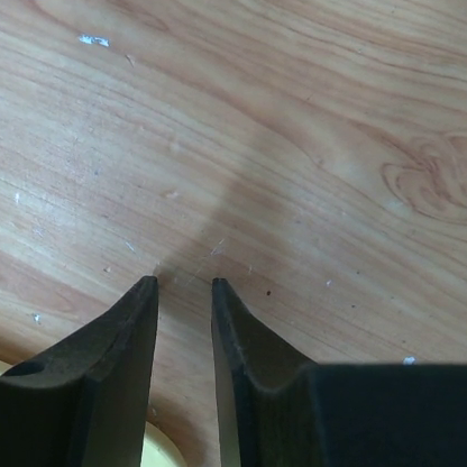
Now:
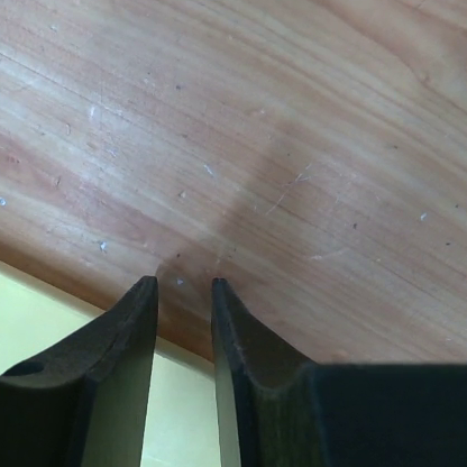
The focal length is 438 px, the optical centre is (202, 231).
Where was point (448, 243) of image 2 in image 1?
[353, 305]
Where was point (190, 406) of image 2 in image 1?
hidden
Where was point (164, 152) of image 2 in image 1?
[88, 231]
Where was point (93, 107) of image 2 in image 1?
[18, 192]
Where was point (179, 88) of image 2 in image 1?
[97, 173]
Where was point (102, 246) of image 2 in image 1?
[36, 318]
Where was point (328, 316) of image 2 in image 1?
hidden
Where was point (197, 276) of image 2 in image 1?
hidden
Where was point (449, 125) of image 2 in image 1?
[344, 201]
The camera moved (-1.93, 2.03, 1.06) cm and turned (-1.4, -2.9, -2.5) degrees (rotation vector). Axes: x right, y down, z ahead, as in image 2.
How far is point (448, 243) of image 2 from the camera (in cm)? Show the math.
In image 1: (353, 305)
Lens distortion: small
Without the rotation = (353, 305) rotated by (1.4, 2.9, 2.5) degrees = (374, 302)
Shift in x = 374 - 448 = -74 px
Pixels from centre = 374 - 202 = 172 px
Depth = (focal length * move right - pixels from centre * move ahead) / shift = (438 * (-1.93) - 172 * 1.06) / (-74) = (-845.34 - 182.32) / (-74) = -1027.66 / (-74) = 13.9 cm
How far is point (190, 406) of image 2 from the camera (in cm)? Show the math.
In image 1: hidden, so can't triangulate
Estimated depth: about 16.4 cm
